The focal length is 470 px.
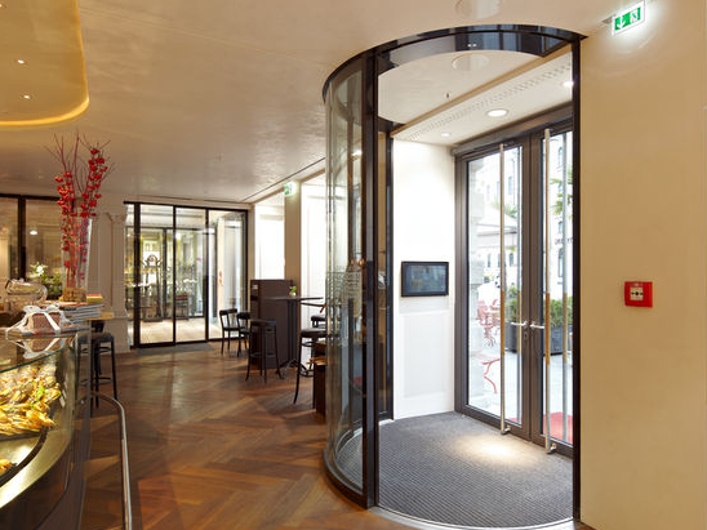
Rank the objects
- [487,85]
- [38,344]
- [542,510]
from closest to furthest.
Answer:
[38,344] → [542,510] → [487,85]

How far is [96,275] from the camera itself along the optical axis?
366 inches

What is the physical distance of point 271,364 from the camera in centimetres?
756

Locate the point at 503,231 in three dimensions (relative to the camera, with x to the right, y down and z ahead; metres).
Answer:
(1.45, -0.32, 4.48)

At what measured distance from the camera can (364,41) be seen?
9.75ft

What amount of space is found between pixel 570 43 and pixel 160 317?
376 inches

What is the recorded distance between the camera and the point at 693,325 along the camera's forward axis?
7.34ft

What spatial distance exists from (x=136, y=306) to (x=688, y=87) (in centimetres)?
998

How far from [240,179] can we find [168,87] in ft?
13.7

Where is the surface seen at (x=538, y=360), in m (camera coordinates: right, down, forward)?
(1.69, 0.87, 4.20)

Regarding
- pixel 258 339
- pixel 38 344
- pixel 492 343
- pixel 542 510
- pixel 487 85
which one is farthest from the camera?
pixel 258 339

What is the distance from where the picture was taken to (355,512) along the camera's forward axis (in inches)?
117

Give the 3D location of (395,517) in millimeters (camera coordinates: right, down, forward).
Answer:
(264, 1581, 2894)

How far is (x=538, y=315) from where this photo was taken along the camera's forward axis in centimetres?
419

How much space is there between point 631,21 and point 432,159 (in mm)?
2686

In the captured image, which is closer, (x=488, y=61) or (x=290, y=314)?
(x=488, y=61)

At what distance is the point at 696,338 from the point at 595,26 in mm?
1806

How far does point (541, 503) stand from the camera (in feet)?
10.1

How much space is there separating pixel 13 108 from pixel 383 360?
458cm

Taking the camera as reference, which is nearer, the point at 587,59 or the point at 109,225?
the point at 587,59

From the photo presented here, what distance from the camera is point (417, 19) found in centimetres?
267

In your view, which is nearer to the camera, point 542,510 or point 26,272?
point 542,510

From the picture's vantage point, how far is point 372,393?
10.4 ft
